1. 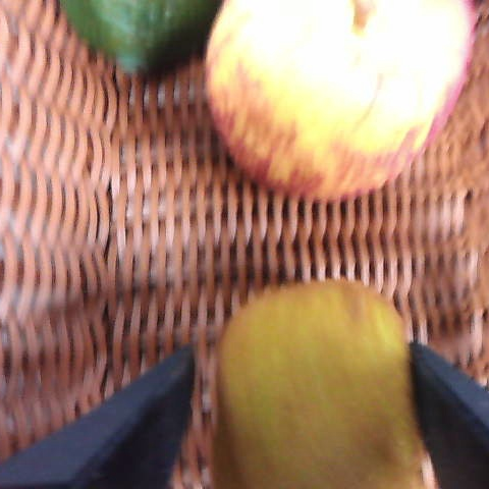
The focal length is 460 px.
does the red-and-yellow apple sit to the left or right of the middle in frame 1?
Right.
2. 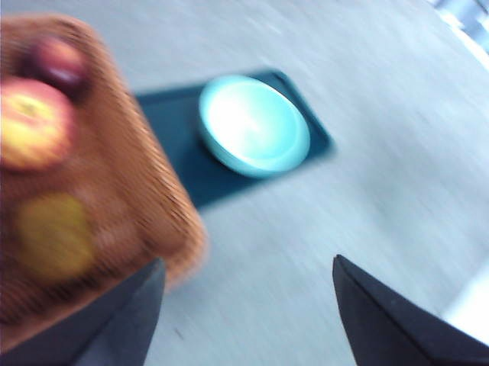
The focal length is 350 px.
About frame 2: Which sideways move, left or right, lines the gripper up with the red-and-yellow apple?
Left.
